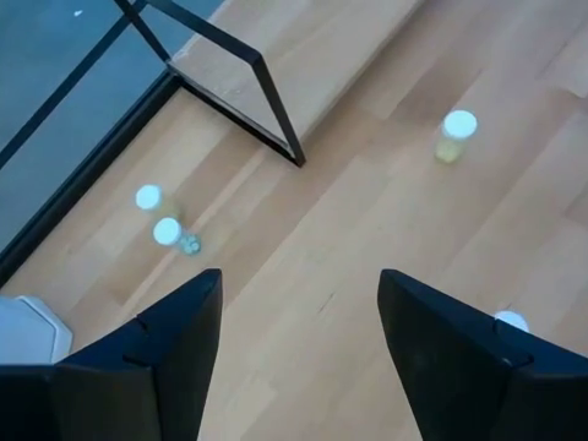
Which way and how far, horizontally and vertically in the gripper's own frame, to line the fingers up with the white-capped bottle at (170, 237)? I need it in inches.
left by 3.9 and down by 3.4
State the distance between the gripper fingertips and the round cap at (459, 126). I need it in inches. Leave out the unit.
11.8
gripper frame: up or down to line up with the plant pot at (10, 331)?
down
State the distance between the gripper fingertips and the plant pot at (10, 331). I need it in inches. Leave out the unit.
14.6
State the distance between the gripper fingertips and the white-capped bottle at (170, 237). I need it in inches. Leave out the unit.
11.4
